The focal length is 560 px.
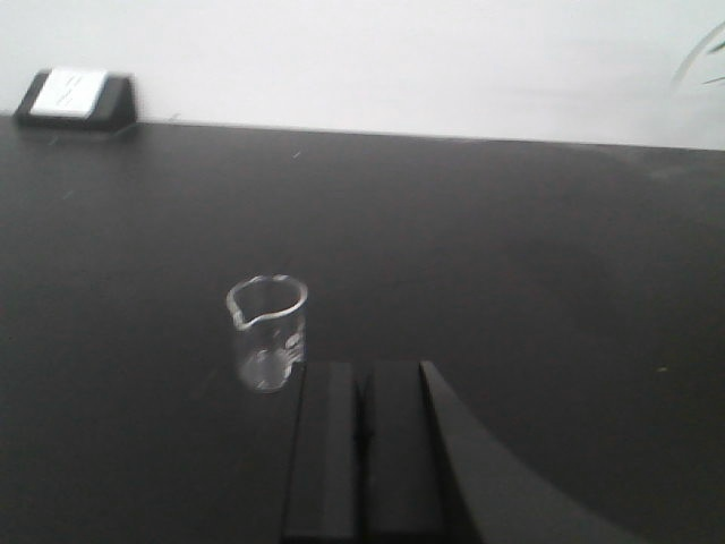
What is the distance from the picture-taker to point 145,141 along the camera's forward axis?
30.77 inches

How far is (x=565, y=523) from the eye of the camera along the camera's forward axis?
7.0cm

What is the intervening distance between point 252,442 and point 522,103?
66.3cm

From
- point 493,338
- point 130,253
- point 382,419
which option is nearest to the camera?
point 382,419

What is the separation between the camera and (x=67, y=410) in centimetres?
35.1

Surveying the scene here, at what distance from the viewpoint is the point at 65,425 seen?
13.42 inches

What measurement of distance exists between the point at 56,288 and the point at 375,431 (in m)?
0.442

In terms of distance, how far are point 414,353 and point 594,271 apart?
0.216m

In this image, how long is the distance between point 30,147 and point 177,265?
394mm

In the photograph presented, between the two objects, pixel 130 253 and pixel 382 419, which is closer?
pixel 382 419

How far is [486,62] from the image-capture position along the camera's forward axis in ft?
2.583

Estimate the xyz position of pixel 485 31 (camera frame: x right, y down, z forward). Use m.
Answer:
(0.169, -0.302, 0.762)

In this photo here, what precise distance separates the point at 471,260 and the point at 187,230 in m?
0.280

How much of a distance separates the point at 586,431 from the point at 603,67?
609mm

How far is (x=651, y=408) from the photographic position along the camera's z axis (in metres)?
0.375

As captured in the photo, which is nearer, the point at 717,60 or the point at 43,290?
the point at 43,290

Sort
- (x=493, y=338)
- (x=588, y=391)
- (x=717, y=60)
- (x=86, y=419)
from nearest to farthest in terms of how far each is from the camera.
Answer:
(x=86, y=419), (x=588, y=391), (x=493, y=338), (x=717, y=60)

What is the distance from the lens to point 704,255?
1.855 feet

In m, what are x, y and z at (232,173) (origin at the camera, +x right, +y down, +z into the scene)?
(-0.158, -0.099, 0.695)

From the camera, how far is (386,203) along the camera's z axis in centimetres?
63.4

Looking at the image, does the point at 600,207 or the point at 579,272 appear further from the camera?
the point at 600,207

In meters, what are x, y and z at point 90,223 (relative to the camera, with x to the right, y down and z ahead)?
(-0.268, -0.030, 0.560)

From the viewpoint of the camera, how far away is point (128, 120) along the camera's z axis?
0.853m
